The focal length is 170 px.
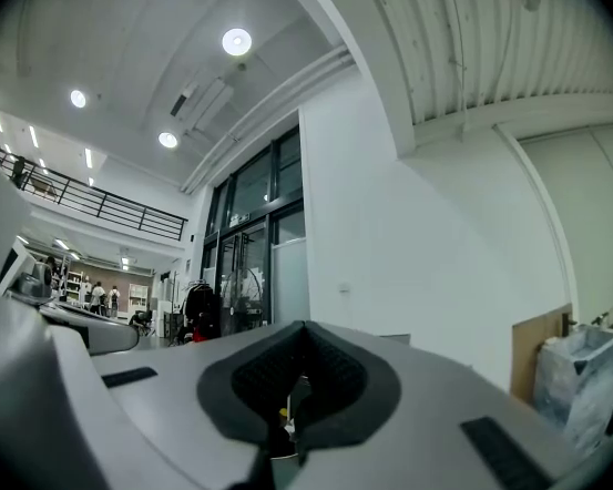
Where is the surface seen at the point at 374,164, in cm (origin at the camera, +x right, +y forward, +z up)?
(70.8, 157.1, 83.3)

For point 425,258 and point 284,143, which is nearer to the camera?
point 425,258

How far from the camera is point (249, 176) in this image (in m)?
3.742

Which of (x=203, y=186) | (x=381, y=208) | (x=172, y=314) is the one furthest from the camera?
(x=203, y=186)

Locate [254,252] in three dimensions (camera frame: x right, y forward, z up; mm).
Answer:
(-915, 2859, -130)

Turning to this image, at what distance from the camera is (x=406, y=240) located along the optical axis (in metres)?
1.275

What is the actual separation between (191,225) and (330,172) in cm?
456.4

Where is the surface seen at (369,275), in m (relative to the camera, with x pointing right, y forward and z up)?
(0.547, 1.394, -0.266)

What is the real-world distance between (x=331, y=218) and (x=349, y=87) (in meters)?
2.334

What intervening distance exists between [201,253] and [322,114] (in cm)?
418.0

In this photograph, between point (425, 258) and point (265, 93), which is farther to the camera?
point (265, 93)

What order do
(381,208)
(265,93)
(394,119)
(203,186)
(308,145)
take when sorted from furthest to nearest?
(203,186) → (265,93) → (308,145) → (381,208) → (394,119)

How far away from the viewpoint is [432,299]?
1.063 meters

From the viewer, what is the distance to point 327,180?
187.4cm

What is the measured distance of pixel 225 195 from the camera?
4.052 metres

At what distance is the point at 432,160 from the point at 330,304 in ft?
5.466

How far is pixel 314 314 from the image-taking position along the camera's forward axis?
5.254 ft

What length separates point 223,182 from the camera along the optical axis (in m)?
4.498

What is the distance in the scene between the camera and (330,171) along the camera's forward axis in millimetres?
1876

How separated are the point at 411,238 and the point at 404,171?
66.5 cm

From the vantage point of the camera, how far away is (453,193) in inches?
43.27

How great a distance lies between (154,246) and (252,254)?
3.476m

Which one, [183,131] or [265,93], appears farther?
[183,131]
